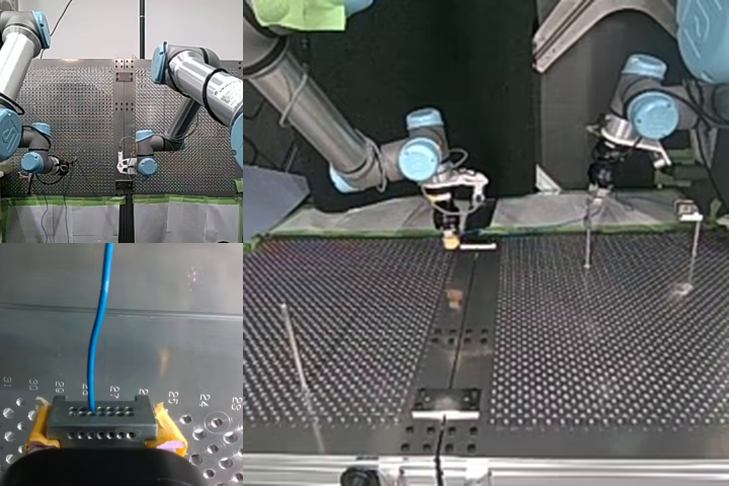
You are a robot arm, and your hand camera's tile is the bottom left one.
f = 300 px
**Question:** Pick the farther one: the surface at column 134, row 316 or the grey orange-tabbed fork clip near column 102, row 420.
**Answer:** surface at column 134, row 316

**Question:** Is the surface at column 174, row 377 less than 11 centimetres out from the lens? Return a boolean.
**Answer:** false

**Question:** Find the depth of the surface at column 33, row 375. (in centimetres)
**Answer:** 21.5

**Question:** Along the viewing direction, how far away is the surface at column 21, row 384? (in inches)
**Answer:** 8.6

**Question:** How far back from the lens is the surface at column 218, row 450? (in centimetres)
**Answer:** 21.6

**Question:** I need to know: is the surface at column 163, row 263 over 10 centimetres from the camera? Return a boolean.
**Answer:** true

